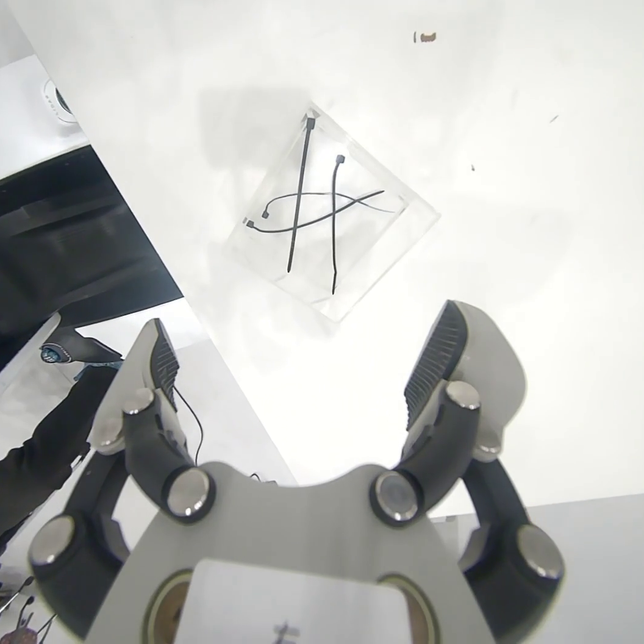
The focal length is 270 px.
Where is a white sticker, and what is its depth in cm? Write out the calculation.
Position in the image: (235, 602)
Opposite edges: (186, 601), (405, 601)
Span in the image = 405 - 186 = 219 px
True span ~ 3.5 cm
Distance from the camera = focal length * true span / span in the image = 270 * 3.5 / 219 = 4.3 cm
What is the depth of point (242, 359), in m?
0.27
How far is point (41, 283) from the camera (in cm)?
51.3
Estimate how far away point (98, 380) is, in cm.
101.7
